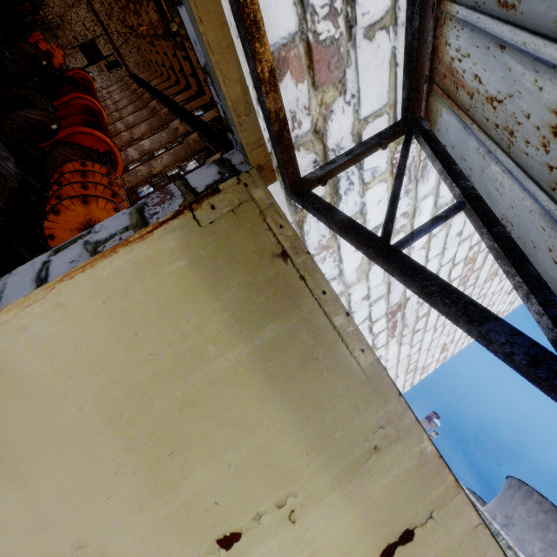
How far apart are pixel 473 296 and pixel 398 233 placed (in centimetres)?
314

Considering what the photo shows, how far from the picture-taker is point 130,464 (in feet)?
3.93

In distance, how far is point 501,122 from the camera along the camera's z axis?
95 cm

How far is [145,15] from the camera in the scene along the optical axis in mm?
29234

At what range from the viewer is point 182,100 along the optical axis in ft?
90.4

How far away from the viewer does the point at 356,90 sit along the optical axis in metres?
1.47

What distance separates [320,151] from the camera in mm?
1579

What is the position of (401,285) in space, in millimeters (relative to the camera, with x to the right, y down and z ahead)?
(1365, 82, 3088)

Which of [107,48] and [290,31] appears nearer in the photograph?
[290,31]

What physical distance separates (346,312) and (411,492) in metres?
0.88

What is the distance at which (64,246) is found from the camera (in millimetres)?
1460

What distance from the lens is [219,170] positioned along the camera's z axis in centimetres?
152

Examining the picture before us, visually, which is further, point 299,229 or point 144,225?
point 299,229

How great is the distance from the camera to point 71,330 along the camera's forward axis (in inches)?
48.4

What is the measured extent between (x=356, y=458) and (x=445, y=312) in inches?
32.9

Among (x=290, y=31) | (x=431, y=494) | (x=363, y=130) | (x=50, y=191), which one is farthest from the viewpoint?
(x=50, y=191)

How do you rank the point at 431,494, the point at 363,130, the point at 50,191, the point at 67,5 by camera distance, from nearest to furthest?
1. the point at 431,494
2. the point at 363,130
3. the point at 50,191
4. the point at 67,5

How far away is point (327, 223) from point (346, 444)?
3.42 feet

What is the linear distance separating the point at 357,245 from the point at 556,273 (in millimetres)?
628

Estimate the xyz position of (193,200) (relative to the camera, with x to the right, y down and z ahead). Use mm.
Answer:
(-409, -375, 1341)

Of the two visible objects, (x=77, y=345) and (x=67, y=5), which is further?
(x=67, y=5)

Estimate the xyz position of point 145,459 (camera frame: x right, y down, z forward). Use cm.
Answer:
(-58, 78, 121)

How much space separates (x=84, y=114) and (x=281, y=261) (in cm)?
1655
